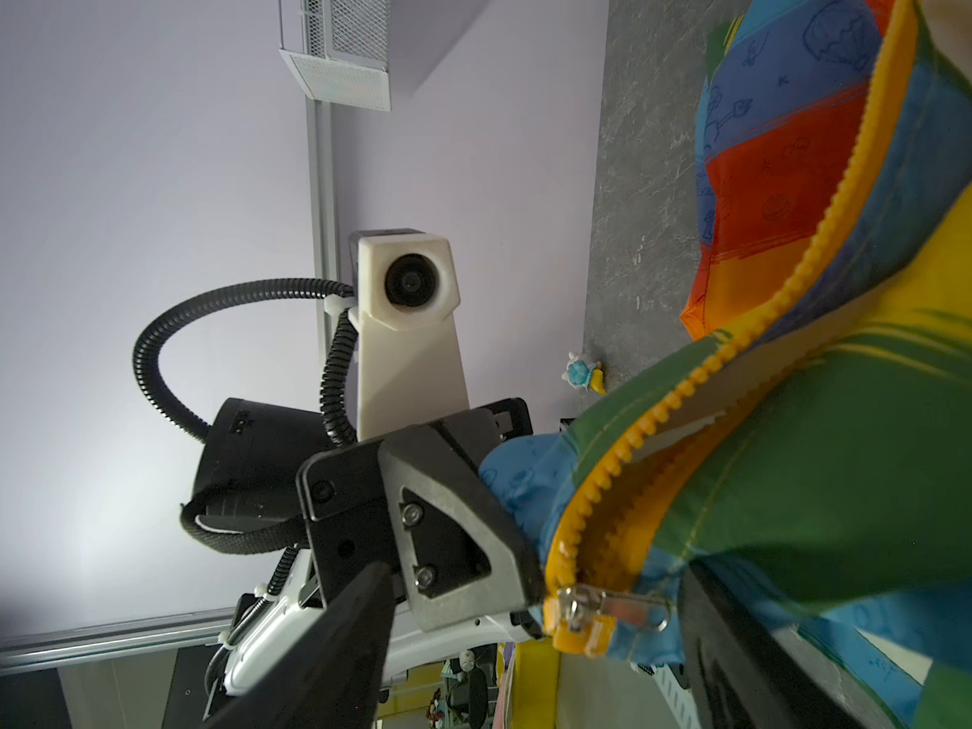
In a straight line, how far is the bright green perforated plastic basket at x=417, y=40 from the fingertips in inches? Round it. No bright green perforated plastic basket visible.
hmm, the zipper teeth at x=830, y=234... left of my hand or right? Right.
